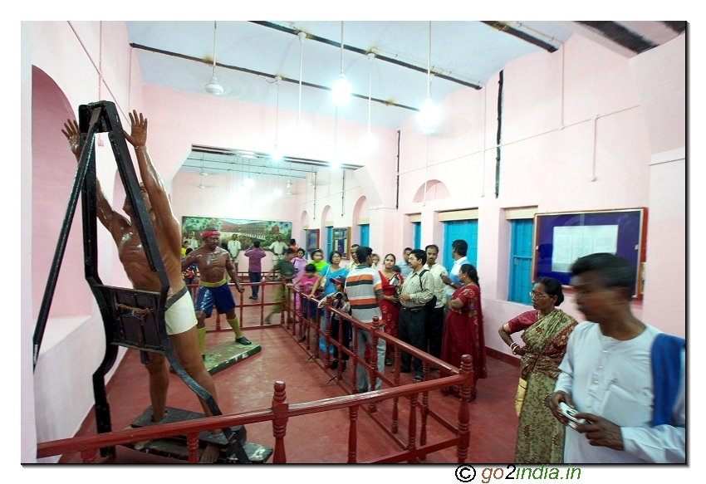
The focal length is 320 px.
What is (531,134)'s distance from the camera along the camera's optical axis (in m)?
4.00

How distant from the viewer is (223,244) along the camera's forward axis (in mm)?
12164

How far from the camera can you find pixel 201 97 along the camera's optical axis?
17.4 feet

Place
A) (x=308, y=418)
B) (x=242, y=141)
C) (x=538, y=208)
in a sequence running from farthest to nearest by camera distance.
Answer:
(x=242, y=141), (x=538, y=208), (x=308, y=418)

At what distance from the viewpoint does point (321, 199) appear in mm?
11039

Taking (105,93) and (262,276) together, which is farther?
(262,276)

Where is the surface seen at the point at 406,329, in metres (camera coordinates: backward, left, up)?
(-3.77, -0.63, -1.03)

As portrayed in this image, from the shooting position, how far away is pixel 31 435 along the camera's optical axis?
114 centimetres

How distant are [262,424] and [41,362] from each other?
5.12ft

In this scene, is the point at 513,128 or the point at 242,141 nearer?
the point at 513,128

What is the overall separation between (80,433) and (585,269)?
10.7 feet

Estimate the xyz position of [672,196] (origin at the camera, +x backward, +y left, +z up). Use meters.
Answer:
(-2.26, -2.26, 0.32)

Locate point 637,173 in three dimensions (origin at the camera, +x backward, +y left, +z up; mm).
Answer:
(-2992, -2666, 638)

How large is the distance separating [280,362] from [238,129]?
12.9 feet

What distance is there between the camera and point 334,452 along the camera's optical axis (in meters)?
2.26

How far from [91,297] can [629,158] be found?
492cm

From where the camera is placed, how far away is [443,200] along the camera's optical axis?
543 cm

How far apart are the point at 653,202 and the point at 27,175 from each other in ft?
11.8

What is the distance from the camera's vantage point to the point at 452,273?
14.8 feet

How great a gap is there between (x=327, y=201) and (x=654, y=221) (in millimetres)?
8884

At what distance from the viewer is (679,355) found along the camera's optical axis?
3.49 ft

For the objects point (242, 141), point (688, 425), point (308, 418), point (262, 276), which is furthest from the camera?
point (262, 276)
